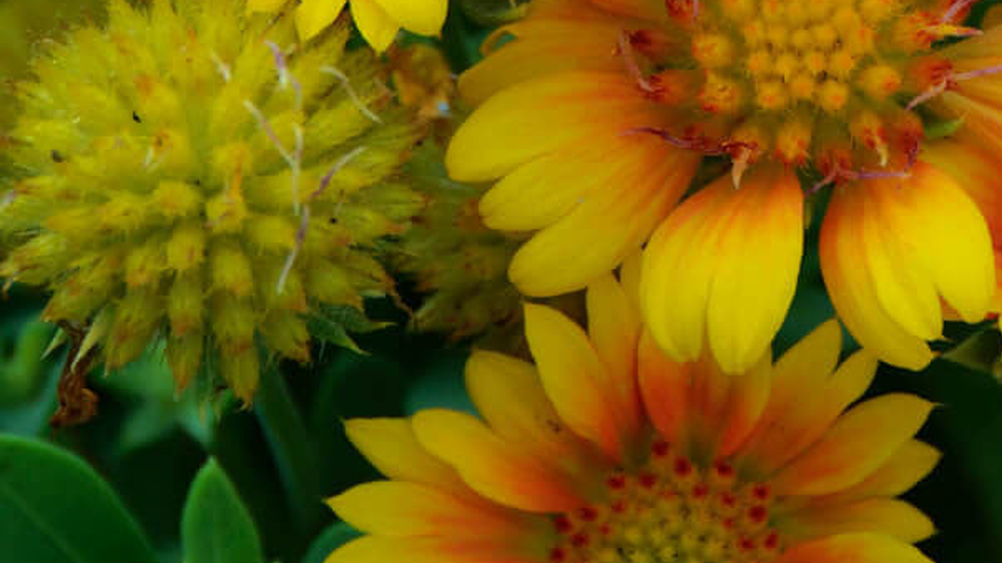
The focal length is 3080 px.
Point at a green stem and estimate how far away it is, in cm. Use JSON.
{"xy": [289, 449], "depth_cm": 30.6}
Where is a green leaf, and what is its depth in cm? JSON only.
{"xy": [218, 530], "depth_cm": 29.2}
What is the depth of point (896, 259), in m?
0.273
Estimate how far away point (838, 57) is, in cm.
28.9
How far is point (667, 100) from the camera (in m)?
0.290
